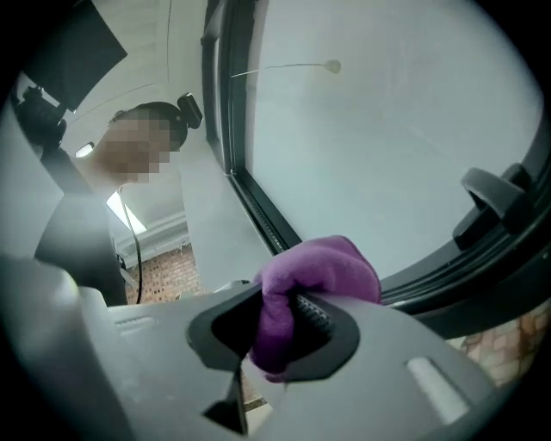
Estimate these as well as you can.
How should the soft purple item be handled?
Grip it gently, without snagging it
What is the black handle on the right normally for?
Gripping and pulling or lifting
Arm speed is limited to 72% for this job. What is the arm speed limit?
72%
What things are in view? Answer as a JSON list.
["person", "purple fabric-like item", "grey gripper", "white panel with dark frame", "black handle", "brick-patterned floor"]
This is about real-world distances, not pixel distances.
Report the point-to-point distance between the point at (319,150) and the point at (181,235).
102.1 in.
